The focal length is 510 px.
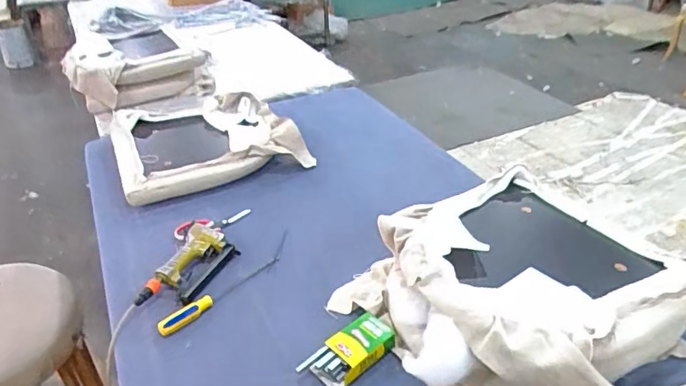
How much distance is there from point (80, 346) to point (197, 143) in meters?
0.664

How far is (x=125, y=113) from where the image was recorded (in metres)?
1.660

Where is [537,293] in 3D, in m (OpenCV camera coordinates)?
(0.319, 0.165, 0.839)

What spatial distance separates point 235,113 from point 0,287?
833mm

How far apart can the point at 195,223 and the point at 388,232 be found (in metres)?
0.512

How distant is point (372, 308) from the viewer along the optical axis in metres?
1.019

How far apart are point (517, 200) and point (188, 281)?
750 millimetres

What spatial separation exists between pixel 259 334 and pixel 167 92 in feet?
4.597

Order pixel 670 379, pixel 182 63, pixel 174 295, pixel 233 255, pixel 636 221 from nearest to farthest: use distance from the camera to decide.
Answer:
pixel 670 379 < pixel 174 295 < pixel 233 255 < pixel 182 63 < pixel 636 221

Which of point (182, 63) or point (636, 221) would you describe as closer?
point (182, 63)

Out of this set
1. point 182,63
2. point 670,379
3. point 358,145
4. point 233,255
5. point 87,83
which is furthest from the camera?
point 182,63

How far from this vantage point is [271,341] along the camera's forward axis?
3.202 ft

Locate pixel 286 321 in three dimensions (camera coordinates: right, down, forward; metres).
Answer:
(-0.115, 0.258, 1.029)

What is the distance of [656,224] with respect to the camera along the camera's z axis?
2.536m

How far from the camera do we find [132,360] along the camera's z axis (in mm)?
934

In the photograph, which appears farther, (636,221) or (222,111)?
(636,221)

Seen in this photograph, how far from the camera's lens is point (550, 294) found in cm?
83.2

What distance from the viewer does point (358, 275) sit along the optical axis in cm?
112.5

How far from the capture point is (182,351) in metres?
0.957

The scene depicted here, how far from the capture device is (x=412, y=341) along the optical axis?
0.923 metres

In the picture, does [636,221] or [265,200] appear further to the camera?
[636,221]

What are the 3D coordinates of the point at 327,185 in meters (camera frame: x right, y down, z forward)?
(-0.045, -0.023, 1.517)

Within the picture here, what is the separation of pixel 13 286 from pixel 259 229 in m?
0.688
